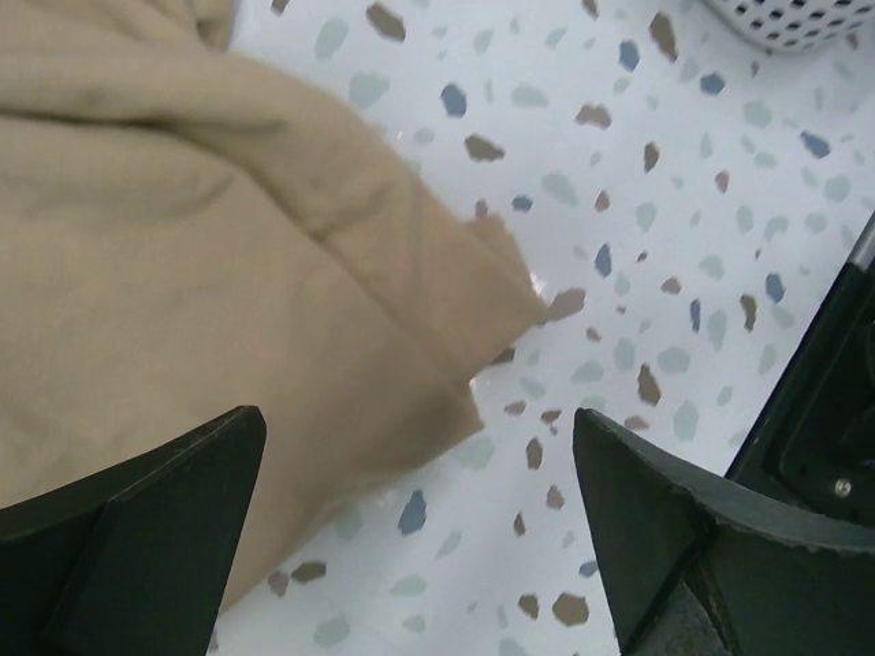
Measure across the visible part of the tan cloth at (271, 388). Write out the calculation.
True size ~ 18.0 cm
Edges: (271, 70), (271, 567)
Apparent size = 567 - 70 = 497 px
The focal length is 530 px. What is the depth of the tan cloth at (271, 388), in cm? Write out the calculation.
Depth = focal length * true size / apparent size = 530 * 18.0 / 497 = 19.2 cm
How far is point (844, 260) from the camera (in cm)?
29.9
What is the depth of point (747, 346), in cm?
27.8
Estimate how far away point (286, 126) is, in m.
0.187
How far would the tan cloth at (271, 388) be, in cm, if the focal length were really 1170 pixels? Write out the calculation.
Depth = focal length * true size / apparent size = 1170 * 18.0 / 497 = 42.4 cm
